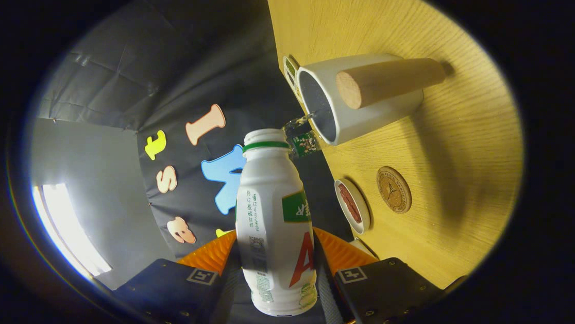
Prompt: Give a pixel on the white cup, and its distance along the optical axis in inches.
Response: (x=358, y=114), 3.7 inches

Prompt: Locate a round brown coaster and estimate the distance from the camera (inches).
Response: (x=393, y=190), 7.9 inches

Prompt: distance from camera to the spot at (x=146, y=108)? Report lengths in inches.
Response: 32.9

